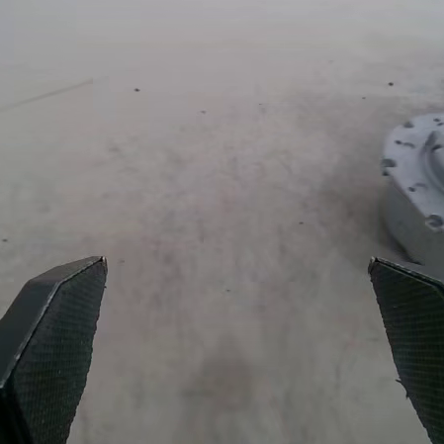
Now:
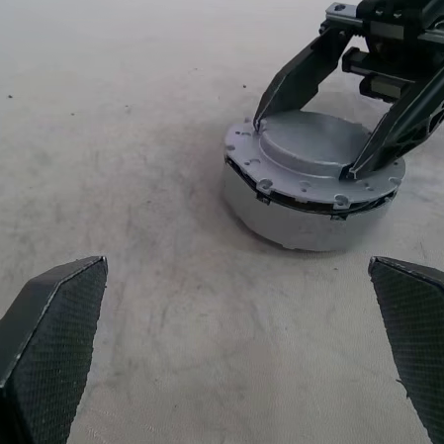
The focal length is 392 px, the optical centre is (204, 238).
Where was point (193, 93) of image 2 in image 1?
[331, 91]
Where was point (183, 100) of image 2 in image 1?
[322, 99]
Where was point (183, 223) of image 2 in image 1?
[345, 254]
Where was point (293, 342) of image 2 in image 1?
out of view
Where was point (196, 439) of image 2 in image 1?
out of view
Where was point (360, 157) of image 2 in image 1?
out of view
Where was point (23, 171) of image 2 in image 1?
[158, 177]
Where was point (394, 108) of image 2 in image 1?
out of view
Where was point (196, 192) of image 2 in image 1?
[353, 214]
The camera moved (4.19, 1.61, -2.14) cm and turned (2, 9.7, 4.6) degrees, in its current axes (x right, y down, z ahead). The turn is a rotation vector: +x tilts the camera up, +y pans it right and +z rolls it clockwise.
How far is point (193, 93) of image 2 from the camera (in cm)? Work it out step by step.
Same point in image 1: (331, 91)
Lens distortion: small
Without the rotation = (331, 91) rotated by (-2, -9.7, -4.6) degrees = (249, 105)
Parallax in x = 249 − 193 = 56 px
Pixels from centre = 249 − 204 = 45 px
Depth = (focal length × move right − pixels from centre × move ahead) ÷ parallax = (392 × 4.19 − 45 × (-2.14)) ÷ 56 = (1642.48 − (-96.3)) ÷ 56 = 1738.78 ÷ 56 = 31.0 cm
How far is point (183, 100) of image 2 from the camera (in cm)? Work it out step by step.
Same point in image 1: (322, 99)
Lens distortion: small
Without the rotation = (322, 99) rotated by (-2, -9.7, -4.6) degrees = (241, 113)
Parallax in x = 241 − 183 = 58 px
Pixels from centre = 241 − 204 = 37 px
Depth = (focal length × move right − pixels from centre × move ahead) ÷ parallax = (392 × 4.19 − 37 × (-2.14)) ÷ 58 = (1642.48 − (-79.18)) ÷ 58 = 1721.66 ÷ 58 = 29.7 cm
